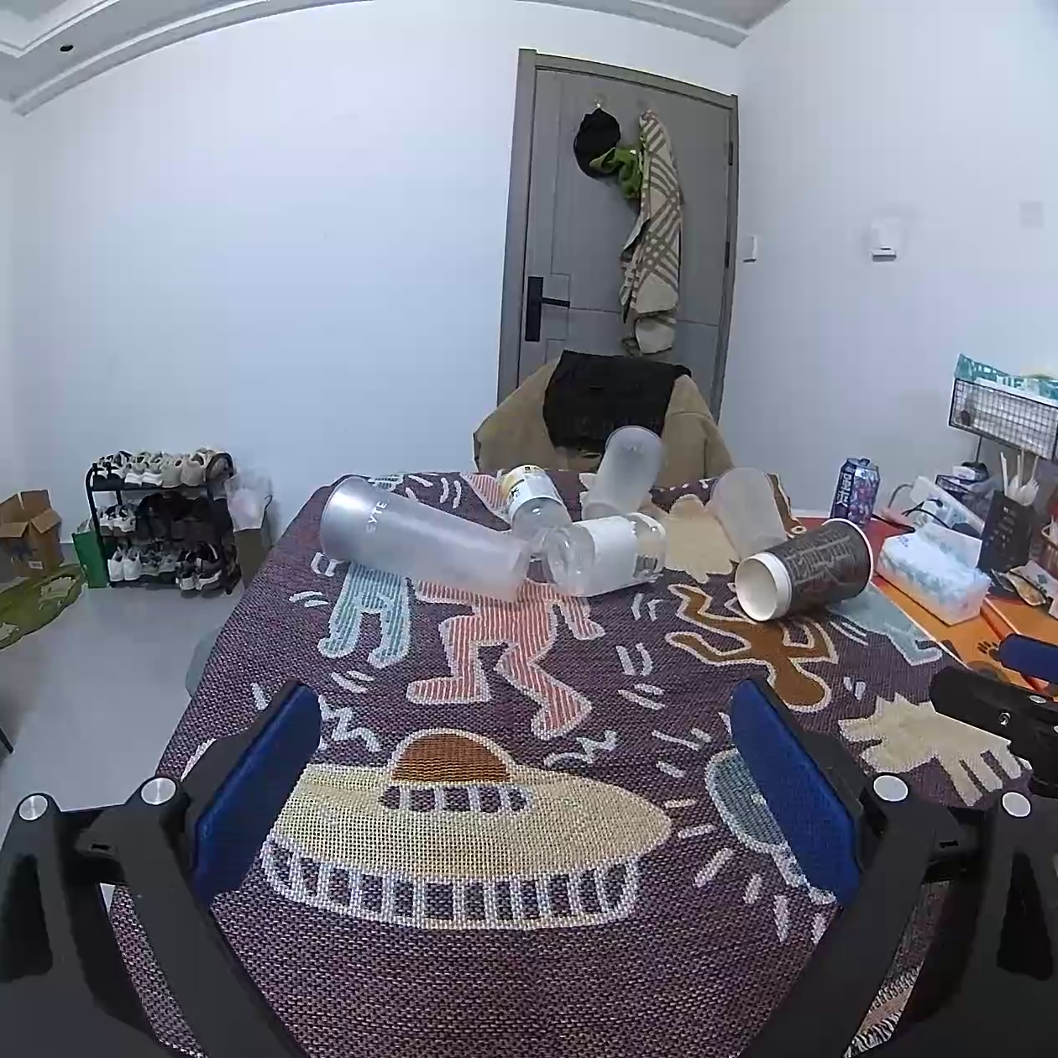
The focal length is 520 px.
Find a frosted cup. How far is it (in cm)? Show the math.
Position in the image: (376, 528)
Edge pixels: (411, 577), (436, 509)
Size in the image = sqrt((436 - 411)^2 + (577 - 509)^2) = 72 px
Real size ≈ 6.7 cm
Distance = focal length * real size / size in the image = 520 * 6.7 / 72 = 48.4 cm
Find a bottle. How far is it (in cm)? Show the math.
Position in the image: (614, 551)
Edge pixels: (545, 565), (667, 544)
Size in the image = sqrt((667 - 545)^2 + (565 - 544)^2) = 124 px
Real size ≈ 11.8 cm
Distance = focal length * real size / size in the image = 520 * 11.8 / 124 = 49.5 cm
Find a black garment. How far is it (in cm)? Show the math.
Position in the image: (595, 395)
Edge pixels: (544, 397), (665, 410)
Size in the image = sqrt((665 - 544)^2 + (410 - 397)^2) = 122 px
Real size ≈ 28.4 cm
Distance = focal length * real size / size in the image = 520 * 28.4 / 122 = 121.0 cm
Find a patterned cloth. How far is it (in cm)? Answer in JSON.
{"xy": [525, 869], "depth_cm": 22.1}
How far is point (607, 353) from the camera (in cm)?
184.2
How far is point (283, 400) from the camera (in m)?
1.739
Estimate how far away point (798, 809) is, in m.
0.077
